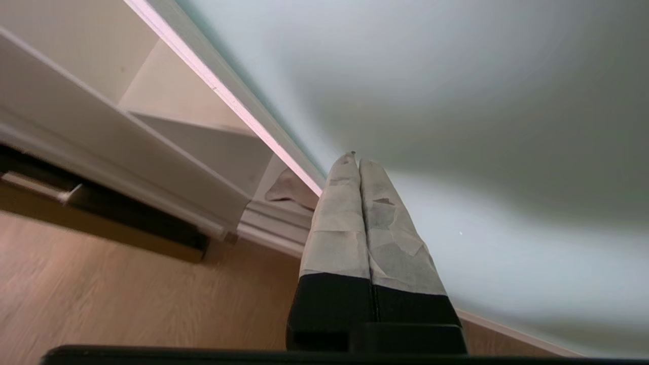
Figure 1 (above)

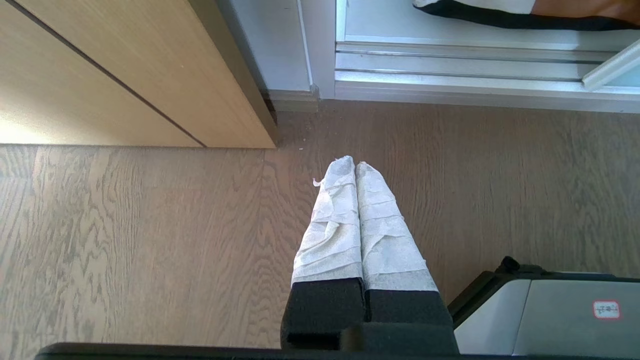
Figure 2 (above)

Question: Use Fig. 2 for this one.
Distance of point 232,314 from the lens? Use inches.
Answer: About 26 inches from the camera.

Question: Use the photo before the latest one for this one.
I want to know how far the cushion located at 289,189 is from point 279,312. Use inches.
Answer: Around 14 inches.

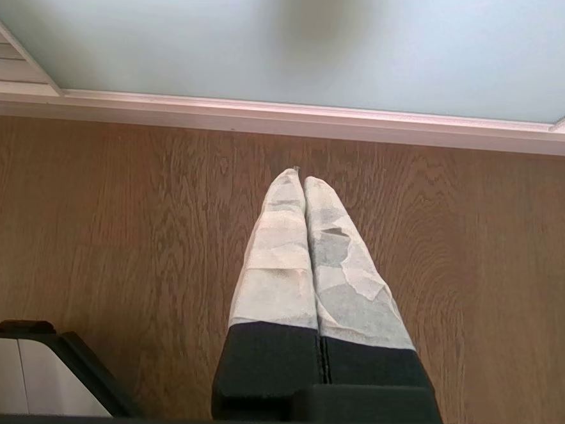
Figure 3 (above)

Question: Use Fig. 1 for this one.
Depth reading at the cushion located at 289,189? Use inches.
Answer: Depth: 31 inches.

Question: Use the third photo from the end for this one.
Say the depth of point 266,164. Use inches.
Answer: Maybe 38 inches.

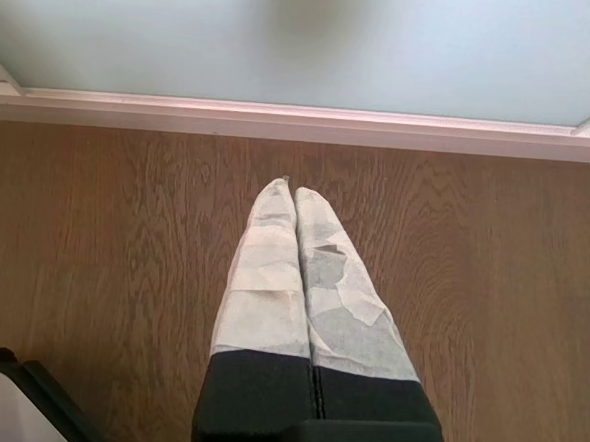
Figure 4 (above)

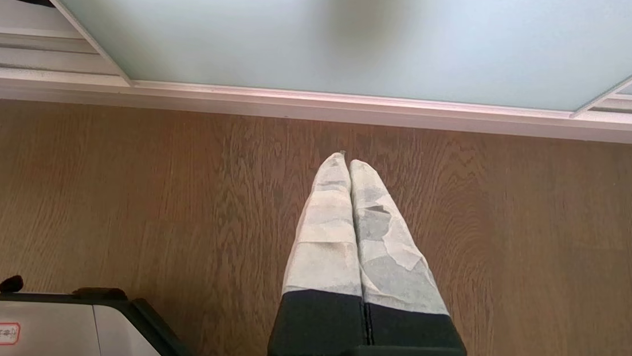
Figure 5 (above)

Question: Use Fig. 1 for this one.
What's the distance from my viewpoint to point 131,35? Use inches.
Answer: It's 23 inches away.

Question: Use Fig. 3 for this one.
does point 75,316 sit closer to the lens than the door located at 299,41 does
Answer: no

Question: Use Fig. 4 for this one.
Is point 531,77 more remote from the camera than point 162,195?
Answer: no

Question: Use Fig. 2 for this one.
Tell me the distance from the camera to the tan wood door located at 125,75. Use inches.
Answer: Looks like 16 inches.

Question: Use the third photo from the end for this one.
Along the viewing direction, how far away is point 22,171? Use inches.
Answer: Somewhere near 28 inches.

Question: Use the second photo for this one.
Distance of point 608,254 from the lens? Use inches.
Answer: Maybe 27 inches.

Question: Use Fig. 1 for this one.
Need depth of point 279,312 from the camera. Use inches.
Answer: 35 inches.

